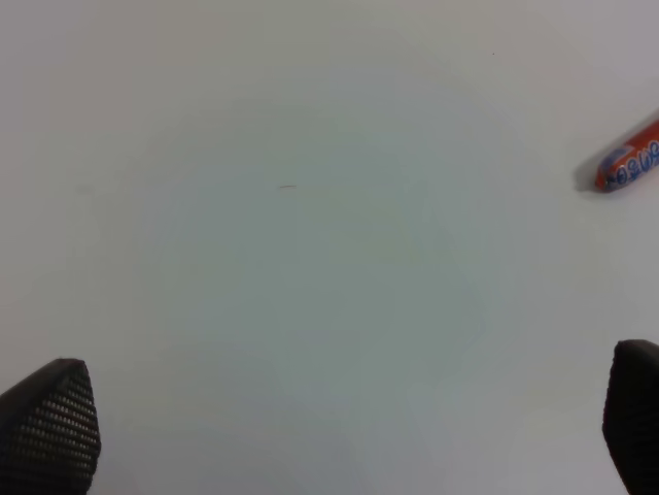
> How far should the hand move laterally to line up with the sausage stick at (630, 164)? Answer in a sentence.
The lateral move that lines the hand up with the sausage stick at (630, 164) is 20.8 cm right.
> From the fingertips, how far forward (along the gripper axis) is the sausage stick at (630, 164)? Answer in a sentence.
The along-axis distance from the fingertips to the sausage stick at (630, 164) works out to 32.7 cm.
